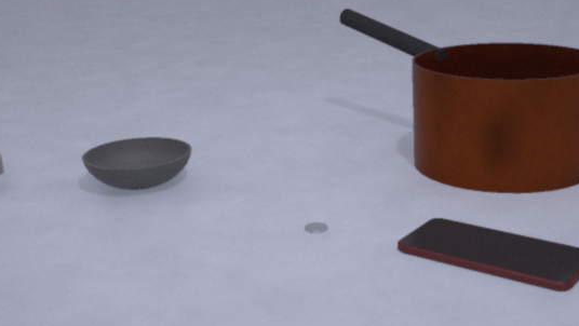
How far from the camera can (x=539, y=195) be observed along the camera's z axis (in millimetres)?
828

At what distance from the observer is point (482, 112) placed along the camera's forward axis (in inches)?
32.28

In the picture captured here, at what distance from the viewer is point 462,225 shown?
29.33 inches

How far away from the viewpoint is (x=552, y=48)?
95.9 cm

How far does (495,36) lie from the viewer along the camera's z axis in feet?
5.516

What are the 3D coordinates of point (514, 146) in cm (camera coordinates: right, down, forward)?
(21.9, -1.6, 82.1)

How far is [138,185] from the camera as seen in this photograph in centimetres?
87.3

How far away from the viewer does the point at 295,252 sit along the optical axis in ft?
2.380

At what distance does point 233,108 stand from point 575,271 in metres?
0.658

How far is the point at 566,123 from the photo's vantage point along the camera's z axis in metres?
0.821

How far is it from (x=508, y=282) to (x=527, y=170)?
0.205 meters

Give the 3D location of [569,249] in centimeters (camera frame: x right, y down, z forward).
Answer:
(22.8, 7.1, 68.5)

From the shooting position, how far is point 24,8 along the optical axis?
2399 millimetres

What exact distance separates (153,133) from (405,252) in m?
0.493

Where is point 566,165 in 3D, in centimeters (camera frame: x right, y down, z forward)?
(27.5, 0.3, 83.7)
